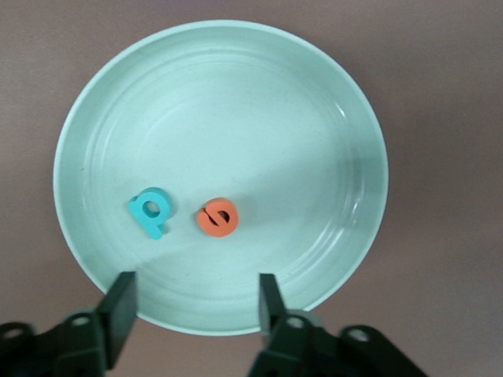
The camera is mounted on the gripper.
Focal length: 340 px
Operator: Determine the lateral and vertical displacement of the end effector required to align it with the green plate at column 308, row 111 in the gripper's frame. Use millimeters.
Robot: right 65 millimeters / up 87 millimeters
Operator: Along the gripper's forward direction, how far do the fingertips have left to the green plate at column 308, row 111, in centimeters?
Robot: about 5.6 centimeters
